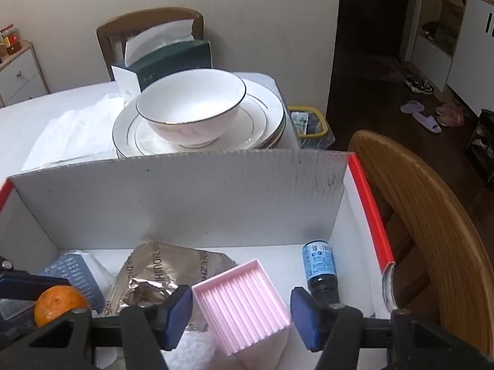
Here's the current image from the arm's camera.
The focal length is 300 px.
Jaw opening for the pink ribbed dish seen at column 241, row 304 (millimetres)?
About 40 mm.
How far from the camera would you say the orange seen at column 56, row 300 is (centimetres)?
I'd estimate 14.9 cm.
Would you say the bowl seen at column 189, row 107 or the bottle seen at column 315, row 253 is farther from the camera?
the bowl
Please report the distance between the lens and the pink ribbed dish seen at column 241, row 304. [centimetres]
Somewhere near 15.4 cm.
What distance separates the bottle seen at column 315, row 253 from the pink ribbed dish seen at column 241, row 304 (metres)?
My estimate is 0.110 m.
